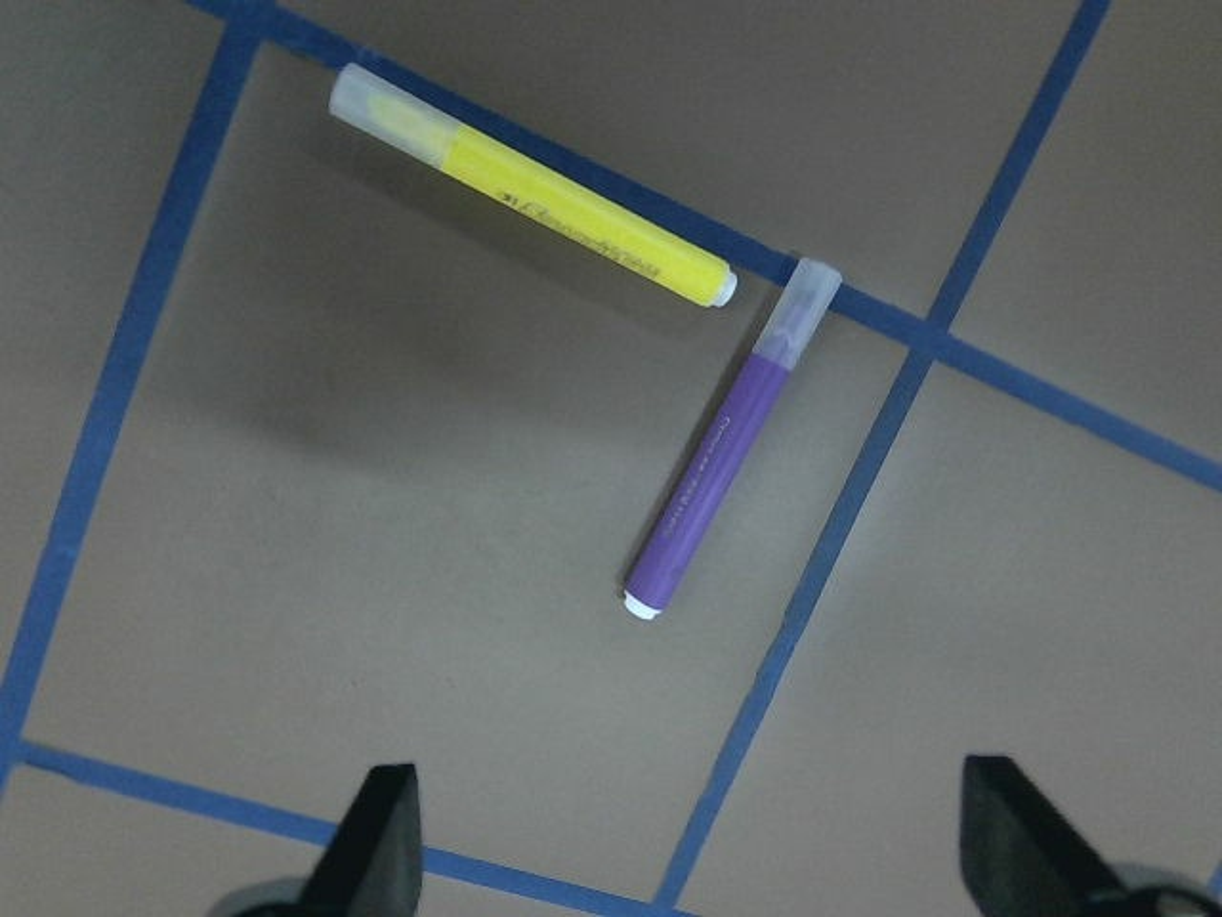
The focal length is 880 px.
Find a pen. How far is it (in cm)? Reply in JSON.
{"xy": [684, 520], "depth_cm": 28.1}
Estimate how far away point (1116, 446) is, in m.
0.303
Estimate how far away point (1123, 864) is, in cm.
34.2
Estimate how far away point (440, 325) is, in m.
0.261
